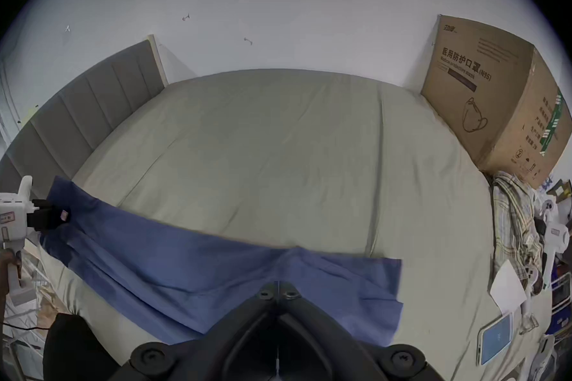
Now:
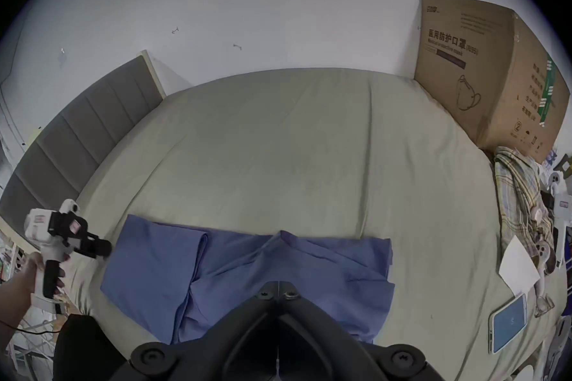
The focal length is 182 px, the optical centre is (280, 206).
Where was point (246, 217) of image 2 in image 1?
[255, 226]
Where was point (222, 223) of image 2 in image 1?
[229, 231]
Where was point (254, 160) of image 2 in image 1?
[264, 164]
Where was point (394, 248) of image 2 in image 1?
[404, 269]
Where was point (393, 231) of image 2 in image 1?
[401, 250]
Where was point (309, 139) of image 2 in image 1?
[321, 147]
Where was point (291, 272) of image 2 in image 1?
[304, 288]
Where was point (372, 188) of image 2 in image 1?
[382, 206]
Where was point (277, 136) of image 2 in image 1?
[288, 141]
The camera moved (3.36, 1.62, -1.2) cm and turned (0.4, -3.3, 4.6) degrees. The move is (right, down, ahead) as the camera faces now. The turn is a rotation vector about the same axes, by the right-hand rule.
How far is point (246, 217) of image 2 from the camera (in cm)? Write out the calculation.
In image 1: (255, 226)
Lens distortion: small
Without the rotation = (255, 226) rotated by (-0.4, 3.3, -4.6) degrees = (267, 229)
Parallax in x = 267 - 246 = 21 px
Pixels from centre = 267 - 280 = -13 px
Depth = (focal length * move right - pixels from centre * move ahead) / parallax = (182 * 3.36 - (-13) * (-1.2)) / 21 = (611.52 - 15.6) / 21 = 595.92 / 21 = 28.4 cm
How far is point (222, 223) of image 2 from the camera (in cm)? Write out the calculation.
In image 1: (229, 231)
Lens distortion: small
Without the rotation = (229, 231) rotated by (-0.4, 3.3, -4.6) degrees = (242, 235)
Parallax in x = 242 - 222 = 20 px
Pixels from centre = 242 - 280 = -38 px
Depth = (focal length * move right - pixels from centre * move ahead) / parallax = (182 * 3.36 - (-38) * (-1.2)) / 20 = (611.52 - 45.6) / 20 = 565.92 / 20 = 28.3 cm
